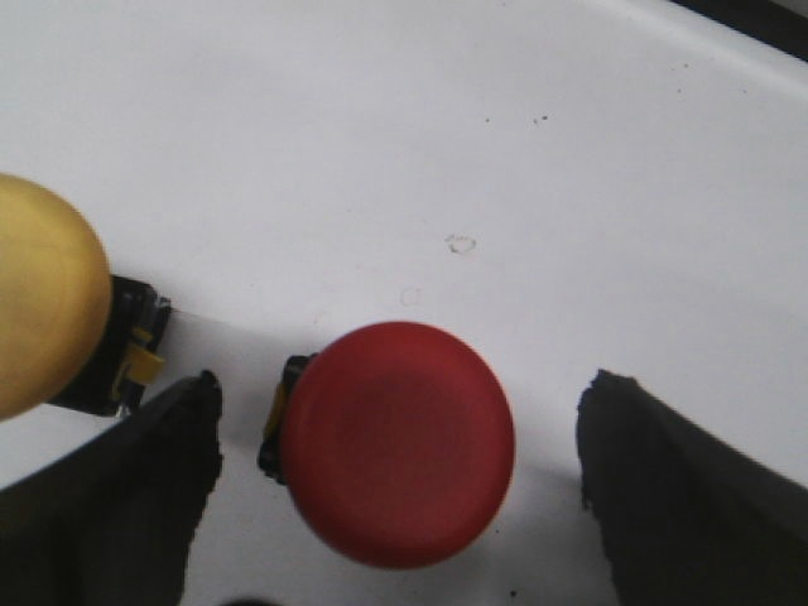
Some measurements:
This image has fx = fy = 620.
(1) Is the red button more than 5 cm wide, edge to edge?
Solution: no
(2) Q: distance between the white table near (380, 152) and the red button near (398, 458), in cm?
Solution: about 11.6 cm
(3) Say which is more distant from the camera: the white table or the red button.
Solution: the white table
